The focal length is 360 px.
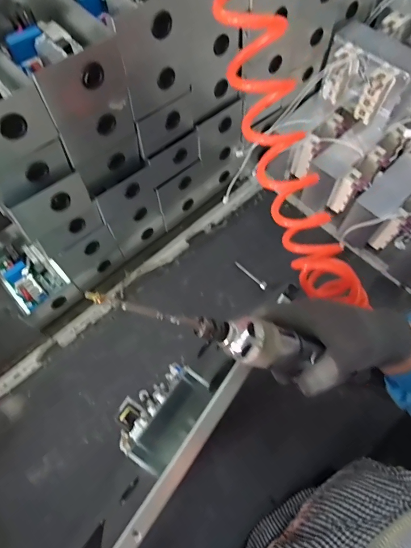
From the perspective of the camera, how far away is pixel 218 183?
786mm

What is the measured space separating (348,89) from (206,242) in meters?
0.427

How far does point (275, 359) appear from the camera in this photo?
319 millimetres

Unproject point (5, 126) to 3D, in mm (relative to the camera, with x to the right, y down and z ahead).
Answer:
(-215, -160, 389)

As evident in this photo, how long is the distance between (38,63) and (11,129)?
0.110 metres

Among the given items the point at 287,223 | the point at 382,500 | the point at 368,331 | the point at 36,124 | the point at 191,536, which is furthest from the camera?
the point at 191,536

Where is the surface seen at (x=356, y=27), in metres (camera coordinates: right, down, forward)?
(0.286, -0.468, 0.683)

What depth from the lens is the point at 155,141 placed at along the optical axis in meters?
0.571

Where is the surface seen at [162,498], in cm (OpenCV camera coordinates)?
(-3.7, 19.3, 31.0)

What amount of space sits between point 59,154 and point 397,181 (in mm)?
796

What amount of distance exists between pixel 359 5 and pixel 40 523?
3.521 feet

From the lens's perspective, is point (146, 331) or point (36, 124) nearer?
point (36, 124)

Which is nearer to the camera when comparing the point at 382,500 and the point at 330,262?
the point at 382,500

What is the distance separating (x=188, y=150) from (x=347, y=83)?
36.7cm

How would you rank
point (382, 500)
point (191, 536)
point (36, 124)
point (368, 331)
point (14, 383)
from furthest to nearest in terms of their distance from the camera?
point (14, 383)
point (191, 536)
point (36, 124)
point (368, 331)
point (382, 500)

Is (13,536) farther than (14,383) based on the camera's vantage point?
No

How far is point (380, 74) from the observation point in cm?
66.0

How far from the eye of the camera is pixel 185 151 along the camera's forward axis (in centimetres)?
62.7

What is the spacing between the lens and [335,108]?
0.777 meters

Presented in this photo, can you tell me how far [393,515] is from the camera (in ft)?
0.899

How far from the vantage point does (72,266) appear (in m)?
0.743

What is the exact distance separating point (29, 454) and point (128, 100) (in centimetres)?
56.8

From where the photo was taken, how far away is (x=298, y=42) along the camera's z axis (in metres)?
0.644
